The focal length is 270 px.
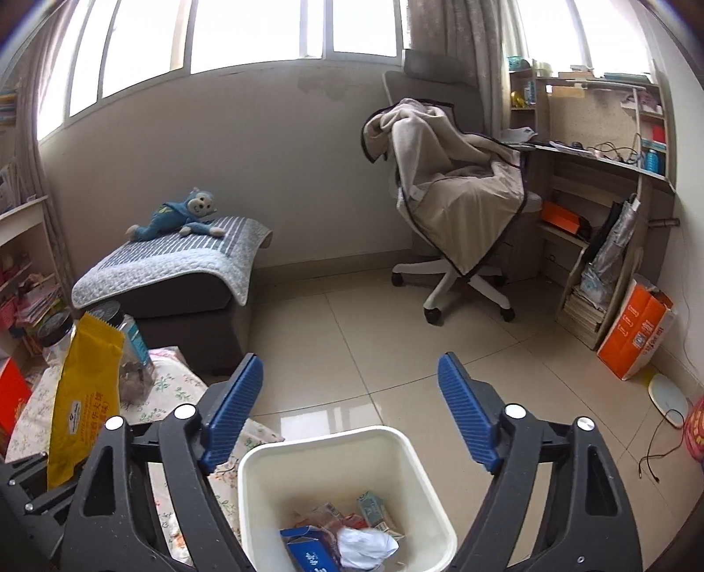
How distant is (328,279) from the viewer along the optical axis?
1.306 metres

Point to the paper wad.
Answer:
(367, 543)

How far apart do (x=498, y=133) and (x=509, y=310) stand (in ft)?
2.753

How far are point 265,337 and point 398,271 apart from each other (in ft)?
2.153

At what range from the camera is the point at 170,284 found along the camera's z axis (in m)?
0.542

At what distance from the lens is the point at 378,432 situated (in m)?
0.323

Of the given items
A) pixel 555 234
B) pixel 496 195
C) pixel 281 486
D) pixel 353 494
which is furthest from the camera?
pixel 555 234

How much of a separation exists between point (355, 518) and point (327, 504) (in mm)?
60

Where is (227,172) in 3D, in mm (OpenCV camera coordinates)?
(-532, -492, 1000)

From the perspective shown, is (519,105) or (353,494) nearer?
(353,494)

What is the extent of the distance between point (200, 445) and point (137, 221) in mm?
1338

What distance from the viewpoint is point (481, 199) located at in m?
0.680

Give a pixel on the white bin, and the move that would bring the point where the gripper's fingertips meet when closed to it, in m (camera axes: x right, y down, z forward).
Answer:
(259, 466), offset (-0.122, 0.197, 0.155)

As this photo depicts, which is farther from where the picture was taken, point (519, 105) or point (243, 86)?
point (519, 105)

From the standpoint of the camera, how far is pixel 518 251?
45.88 inches

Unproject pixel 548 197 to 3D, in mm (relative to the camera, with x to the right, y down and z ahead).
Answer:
(1010, -465, 1076)

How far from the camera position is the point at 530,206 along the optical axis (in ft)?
2.498

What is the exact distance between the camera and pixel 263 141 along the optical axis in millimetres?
988

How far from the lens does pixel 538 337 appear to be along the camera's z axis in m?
0.850
